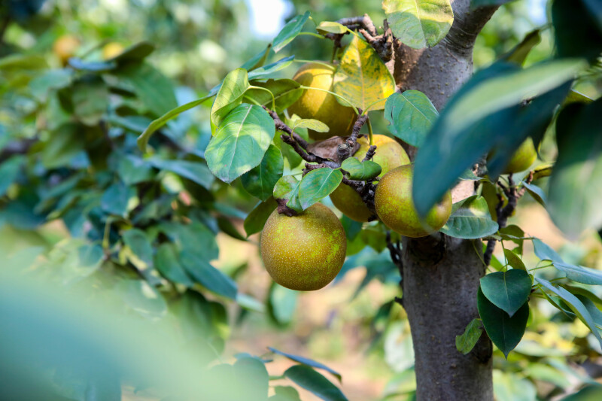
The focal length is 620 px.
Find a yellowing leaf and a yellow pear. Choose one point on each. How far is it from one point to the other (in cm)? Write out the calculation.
Yellowing leaf: at (363, 77), depth ~ 53.2 cm
Yellow pear: at (303, 248), depth ~ 48.7 cm
Difference in the image plane ~ 15.3 cm
Depth difference = 53.2 - 48.7 = 4.5 cm
Straight-line distance = sqrt(difference in the image plane**2 + depth difference**2) = sqrt(15.3**2 + 4.5**2) = 15.9 cm
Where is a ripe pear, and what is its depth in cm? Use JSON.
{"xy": [386, 162], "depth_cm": 52.8}
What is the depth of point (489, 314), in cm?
51.1
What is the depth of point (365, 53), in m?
0.534
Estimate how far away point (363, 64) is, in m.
0.535
